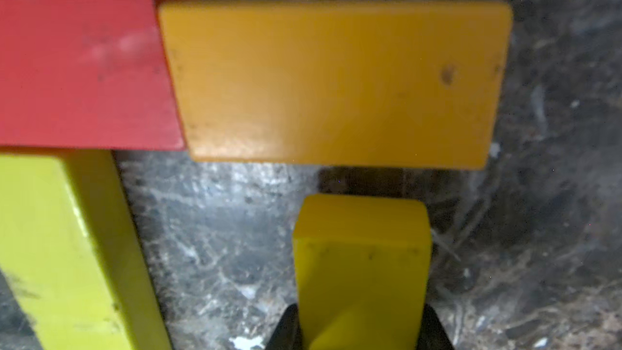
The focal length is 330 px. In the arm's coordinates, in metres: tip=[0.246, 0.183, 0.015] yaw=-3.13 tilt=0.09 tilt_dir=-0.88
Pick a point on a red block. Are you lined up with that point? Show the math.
Red block: at (33, 65)
Spot straight below the gripper: (357, 316)
Error right in the picture ≈ -0.063 m
Error up in the picture ≈ 0.071 m
Picture right, in the arm's axes = (cos(yaw), sin(yaw)) = (cos(-3.13), sin(-3.13)) = (-1.000, -0.012)
Picture up, in the arm's axes = (-sin(yaw), cos(yaw)) = (0.012, -1.000)
Move = error right * picture right + error up * picture up = -0.063 * (-1.000, -0.012) + 0.071 * (0.012, -1.000) = (0.064, -0.070) m
Goal = tip + move = (0.246, 0.183) + (0.064, -0.070) = (0.310, 0.113) m
Distance to move = sqrt(0.064^2 + (-0.070)^2) = 0.095 m
Lined up (within 0.02 m)? 0.095 >= 0.02, so no
